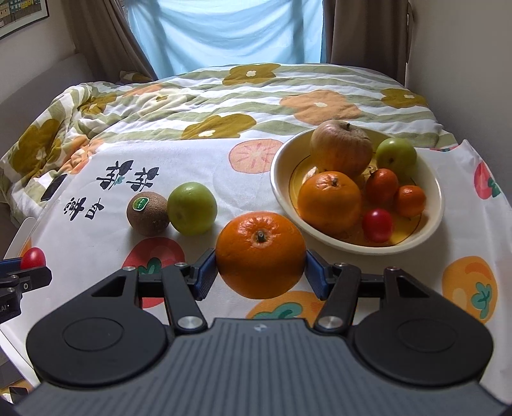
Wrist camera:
<question>To crop this photo so the cherry tomato @ <377, 221> stays in but the green apple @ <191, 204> is cut off, which side should I trim from, right or left?
A. right B. left</question>
<answer>B</answer>
<question>If I crop a thin strip at a time from the left side, which of the kiwi or the cherry tomato @ <377, 221> stays in the picture longer?
A. the kiwi B. the cherry tomato</question>
<answer>B</answer>
<question>If the kiwi were slid straight toward the mandarin @ <260, 249>, would it move left or right across the image?
A. left B. right</question>
<answer>B</answer>
<question>If the camera's far clipping plane were pulled steadily inward, which of the cherry tomato @ <377, 221> or the mandarin @ <260, 249> would get clipped first?
A. the mandarin B. the cherry tomato</question>
<answer>B</answer>
